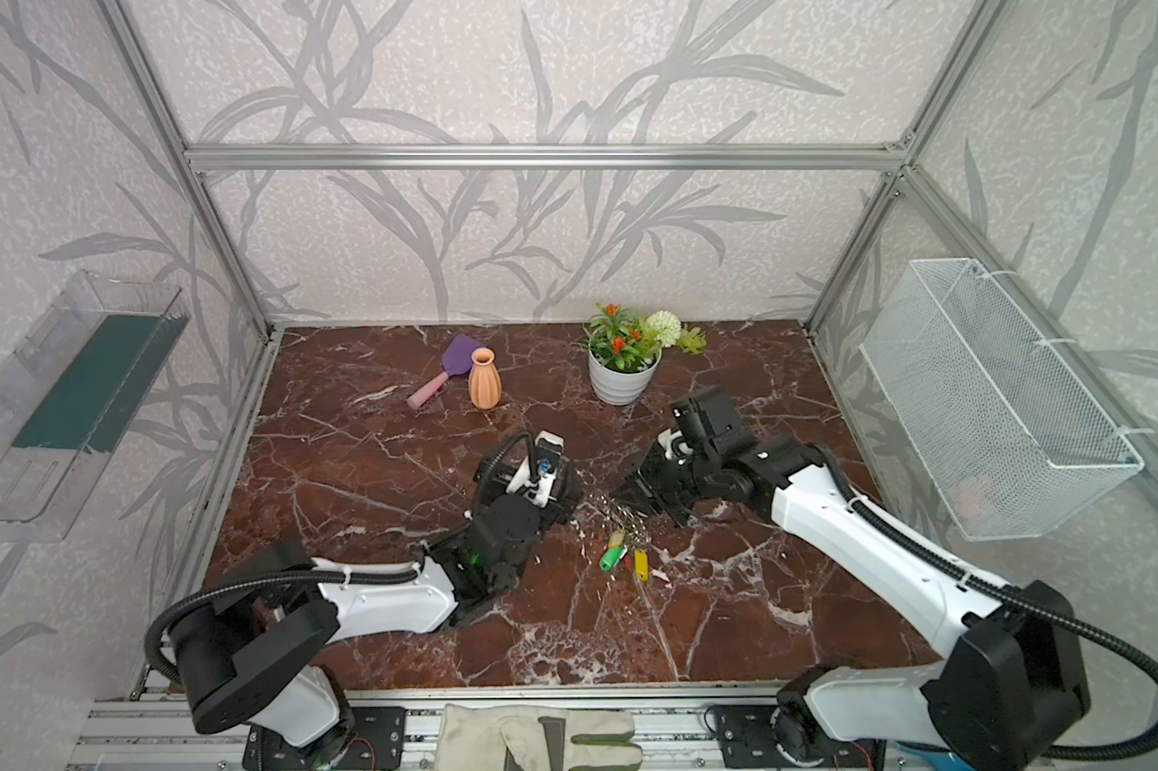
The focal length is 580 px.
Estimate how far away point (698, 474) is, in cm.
67.5
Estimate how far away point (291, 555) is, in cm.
48.1
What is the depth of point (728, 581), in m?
0.887
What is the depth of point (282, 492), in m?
0.986
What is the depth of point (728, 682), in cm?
80.6
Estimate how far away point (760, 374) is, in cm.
115.5
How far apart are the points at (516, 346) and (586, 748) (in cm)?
71.3
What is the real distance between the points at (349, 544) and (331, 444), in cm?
20.0
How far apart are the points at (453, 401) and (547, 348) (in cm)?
23.0
